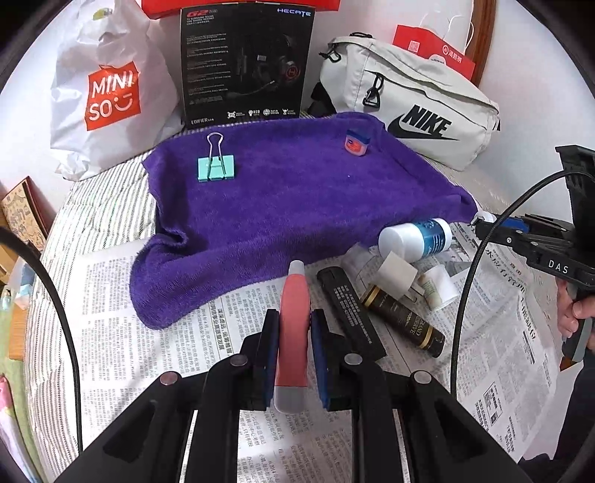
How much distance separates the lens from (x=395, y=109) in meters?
0.298

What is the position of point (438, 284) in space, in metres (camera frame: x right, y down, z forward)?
(0.119, 0.022, 0.159)

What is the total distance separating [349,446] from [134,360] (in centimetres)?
15.8

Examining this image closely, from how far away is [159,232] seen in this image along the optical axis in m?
0.153

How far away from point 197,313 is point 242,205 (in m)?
0.112

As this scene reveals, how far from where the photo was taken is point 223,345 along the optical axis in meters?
0.143

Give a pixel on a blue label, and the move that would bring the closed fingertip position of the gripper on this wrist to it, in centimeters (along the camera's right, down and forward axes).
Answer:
(432, 237), offset (12.6, -5.3, 4.8)

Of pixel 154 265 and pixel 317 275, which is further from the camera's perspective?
pixel 317 275

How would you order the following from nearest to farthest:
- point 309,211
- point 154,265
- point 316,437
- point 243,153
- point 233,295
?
point 316,437 < point 154,265 < point 233,295 < point 309,211 < point 243,153

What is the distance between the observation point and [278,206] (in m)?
0.218

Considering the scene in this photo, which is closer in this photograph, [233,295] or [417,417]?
[417,417]

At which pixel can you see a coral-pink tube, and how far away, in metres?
(294, 334), 0.108 metres

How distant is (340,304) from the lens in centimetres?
15.7

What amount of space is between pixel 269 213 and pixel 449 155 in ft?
1.251

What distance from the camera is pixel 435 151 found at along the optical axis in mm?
335

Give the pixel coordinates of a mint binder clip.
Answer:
(216,167)

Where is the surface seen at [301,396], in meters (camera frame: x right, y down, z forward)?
(0.004, 0.065, 0.093)

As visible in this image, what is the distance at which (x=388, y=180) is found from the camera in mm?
272

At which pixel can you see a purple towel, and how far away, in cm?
(283,208), 21.7 cm

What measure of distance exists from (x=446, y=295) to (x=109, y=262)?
29.7cm

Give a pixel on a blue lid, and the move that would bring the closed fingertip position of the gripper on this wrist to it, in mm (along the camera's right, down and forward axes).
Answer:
(357, 135), offset (90, -205, 147)

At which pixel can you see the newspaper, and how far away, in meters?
(156,346), 0.133 meters

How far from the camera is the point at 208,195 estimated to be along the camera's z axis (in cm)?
22.0
